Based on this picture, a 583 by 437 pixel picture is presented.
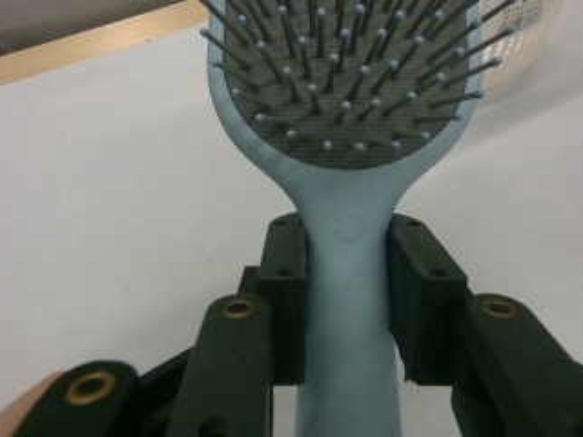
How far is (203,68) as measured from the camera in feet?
1.049

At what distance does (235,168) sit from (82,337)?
0.406ft

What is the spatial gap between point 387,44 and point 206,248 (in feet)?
0.512

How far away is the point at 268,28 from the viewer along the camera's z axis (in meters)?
0.088

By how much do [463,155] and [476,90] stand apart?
164 mm

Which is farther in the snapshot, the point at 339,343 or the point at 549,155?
the point at 549,155

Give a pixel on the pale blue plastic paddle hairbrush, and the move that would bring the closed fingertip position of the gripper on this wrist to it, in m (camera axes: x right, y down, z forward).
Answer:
[345,137], offset (-0.003, -0.026, -0.022)

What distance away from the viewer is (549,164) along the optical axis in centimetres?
23.1

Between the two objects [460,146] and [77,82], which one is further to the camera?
[77,82]

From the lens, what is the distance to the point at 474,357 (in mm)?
63

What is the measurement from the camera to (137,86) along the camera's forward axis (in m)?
0.313

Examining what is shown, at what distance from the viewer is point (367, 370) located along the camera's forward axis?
8.7 cm

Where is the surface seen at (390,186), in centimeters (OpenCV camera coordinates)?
(2.3, -0.7, 9.1)

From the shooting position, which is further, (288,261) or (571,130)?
(571,130)

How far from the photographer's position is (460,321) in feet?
0.238

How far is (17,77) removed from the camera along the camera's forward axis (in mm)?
374

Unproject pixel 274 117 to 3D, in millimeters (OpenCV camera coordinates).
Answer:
(-4, -23, 91)

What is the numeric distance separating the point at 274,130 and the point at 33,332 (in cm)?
17.6
